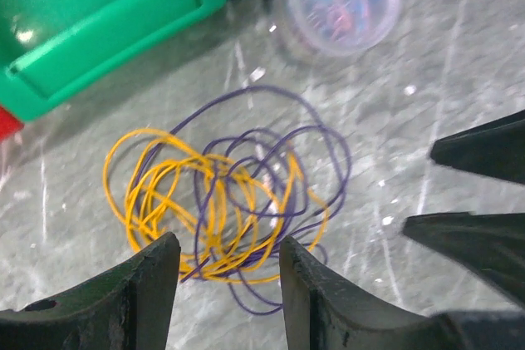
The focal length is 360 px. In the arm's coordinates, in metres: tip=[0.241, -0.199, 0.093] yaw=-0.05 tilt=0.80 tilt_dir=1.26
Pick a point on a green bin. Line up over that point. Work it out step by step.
Green bin: at (66, 49)
Spot straight below the gripper: (200, 208)
Gap right in the picture ~ -0.066 m
Gap up in the picture ~ 0.082 m
Picture right, in the arm's axes = (cos(yaw), sin(yaw)) = (cos(-0.05), sin(-0.05)) = (0.999, -0.050)
Picture up, in the arm's axes = (-sin(yaw), cos(yaw)) = (0.050, 0.999)
Move = gap right * picture right + gap up * picture up = -0.066 * (0.999, -0.050) + 0.082 * (0.050, 0.999) = (-0.062, 0.085) m
New position = tip + move = (0.241, -0.199) + (-0.062, 0.085) = (0.179, -0.114) m
Length of the move = sqrt((-0.062)**2 + 0.085**2) = 0.105 m
Lined up to begin with (within 0.02 m)? 0.105 >= 0.02, so no
